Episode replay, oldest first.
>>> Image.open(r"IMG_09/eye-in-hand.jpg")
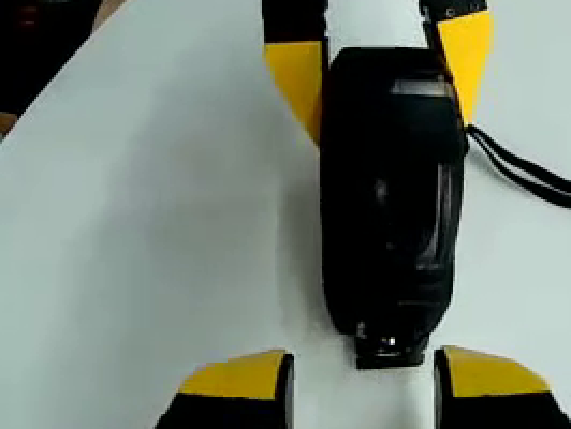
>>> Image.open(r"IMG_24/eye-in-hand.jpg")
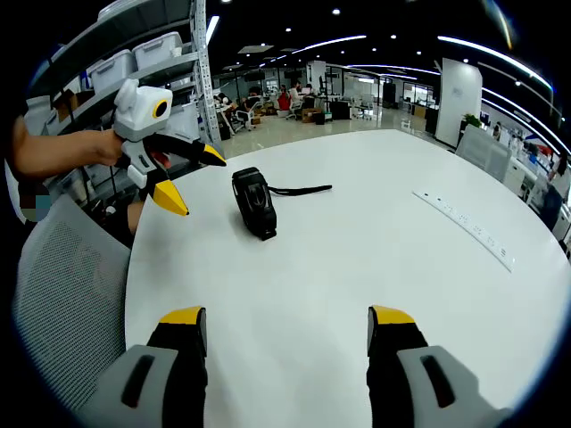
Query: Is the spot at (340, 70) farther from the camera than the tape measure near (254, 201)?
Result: yes
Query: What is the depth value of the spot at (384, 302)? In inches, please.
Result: 7.1 inches
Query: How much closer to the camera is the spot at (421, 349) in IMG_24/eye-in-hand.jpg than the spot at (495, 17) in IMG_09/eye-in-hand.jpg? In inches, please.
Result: 10.8 inches
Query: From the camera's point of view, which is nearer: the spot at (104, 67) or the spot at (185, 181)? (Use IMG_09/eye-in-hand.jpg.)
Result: the spot at (185, 181)
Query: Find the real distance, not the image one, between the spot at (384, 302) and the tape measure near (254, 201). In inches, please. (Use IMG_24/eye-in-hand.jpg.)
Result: 8.2 inches
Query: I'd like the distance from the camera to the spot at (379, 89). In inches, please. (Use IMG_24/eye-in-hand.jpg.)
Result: 179.4 inches
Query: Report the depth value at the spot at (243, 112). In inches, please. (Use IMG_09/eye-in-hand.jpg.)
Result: 10.3 inches
